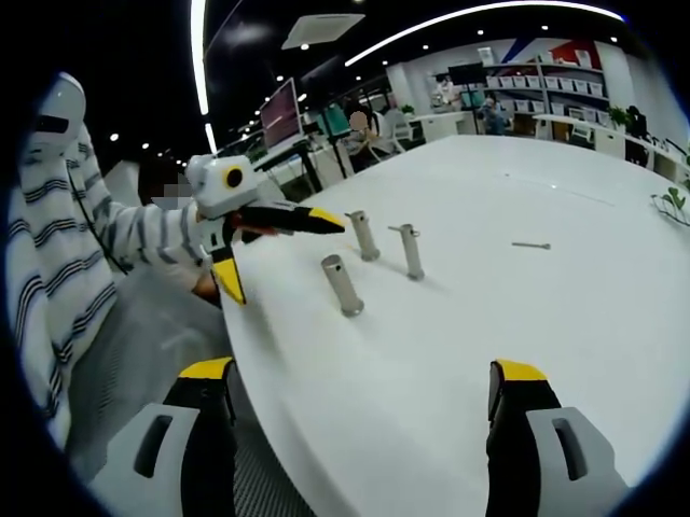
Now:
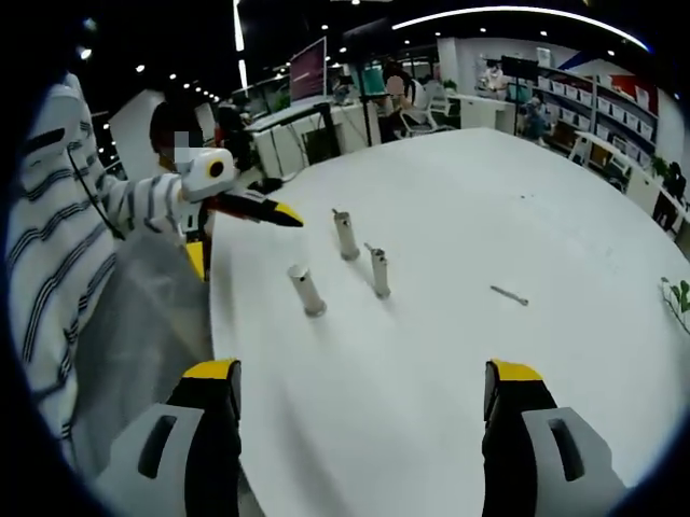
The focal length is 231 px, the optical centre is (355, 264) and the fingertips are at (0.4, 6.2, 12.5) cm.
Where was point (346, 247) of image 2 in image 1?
[366, 246]
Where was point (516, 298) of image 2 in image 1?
[538, 246]
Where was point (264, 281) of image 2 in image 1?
[297, 300]
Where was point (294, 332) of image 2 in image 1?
[340, 334]
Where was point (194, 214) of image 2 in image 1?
[217, 232]
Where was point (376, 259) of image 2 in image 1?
[406, 233]
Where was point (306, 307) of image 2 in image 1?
[343, 307]
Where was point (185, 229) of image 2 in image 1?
[210, 249]
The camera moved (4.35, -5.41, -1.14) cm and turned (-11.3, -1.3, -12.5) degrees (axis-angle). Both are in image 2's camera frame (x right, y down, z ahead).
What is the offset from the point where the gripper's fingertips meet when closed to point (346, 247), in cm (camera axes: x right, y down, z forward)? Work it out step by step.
Match in image 1: (366, 246)
Lens distortion: small
Corrected for the turn = (366, 246) rotated by (11.3, 1.3, 12.5) degrees = (381, 203)
Parallax in y = 203 - 247 = -44 px
Pixels from centre = 203 - 264 = -61 px
Depth = (focal length × move down - pixels from centre × move ahead) / parallax = (231 × (-5.41) - (-61) × (-1.14)) / (-44) = (-1249.71 - 69.54) / (-44) = -1319.25 / (-44) = 30.0 cm
Right of the camera = (x - centre x) × depth / focal length = (346 - 355) × 30.0 / 231 = -1.2 cm
Down from the camera = (y - centre y) × depth / focal length = (247 - 264) × 30.0 / 231 = -2.2 cm
From the fingertips = (right, down, depth) - fingertips = (-1.2, -2.2, 30.0) - (0.4, 6.2, 12.5) = (-1.6, -8.4, 17.5) cm
Is that point where the fingertips would close? no
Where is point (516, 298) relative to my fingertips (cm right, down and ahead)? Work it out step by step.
Match in image 1: (538, 246)
Lens distortion: large, but it has little effect on this depth
Corrected for the turn = (538, 246) rotated by (11.3, 1.3, 12.5) degrees = (555, 241)
Parallax in y = 241 - 298 = -57 px
Pixels from centre = 241 - 264 = -23 px
Depth = (focal length × move down - pixels from centre × move ahead) / parallax = (231 × (-5.41) - (-23) × (-1.14)) / (-57) = (-1249.71 - 26.22) / (-57) = -1275.93 / (-57) = 22.4 cm
Right of the camera ≈ 19.2 cm
Down from the camera ≈ 4.2 cm
From the fingertips = (right, down, depth) - fingertips = (19.2, 4.2, 22.4) - (0.4, 6.2, 12.5) = (18.8, -2.0, 9.9) cm
Is that point where the fingertips would close? no
